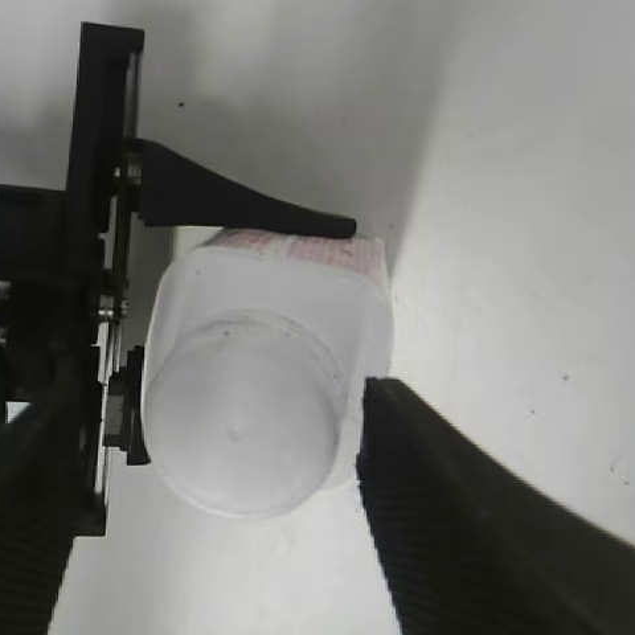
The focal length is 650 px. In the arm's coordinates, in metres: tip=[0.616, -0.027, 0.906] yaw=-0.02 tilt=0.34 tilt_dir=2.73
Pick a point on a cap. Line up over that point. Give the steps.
Cap: pixel (248, 412)
Going straight down, the gripper lands at: (224, 428)
Offset right in the image: about 0.004 m
Offset up in the image: about 0.005 m
Image right, in the arm's axes = (cos(yaw), sin(yaw)) = (cos(-0.02), sin(-0.02)) = (1.000, -0.020)
Image up, in the arm's axes = (-sin(yaw), cos(yaw)) = (0.020, 1.000)
Move = offset right * image right + offset up * image up = 0.004 * (1.000, -0.020) + 0.005 * (0.020, 1.000) = (0.004, 0.005) m
Goal = tip + move = (0.616, -0.027) + (0.004, 0.005) = (0.620, -0.022) m
Length of the move = sqrt(0.004^2 + 0.005^2) = 0.006 m
Lined up before moving (within 0.02 m)? 0.006 < 0.02, so yes
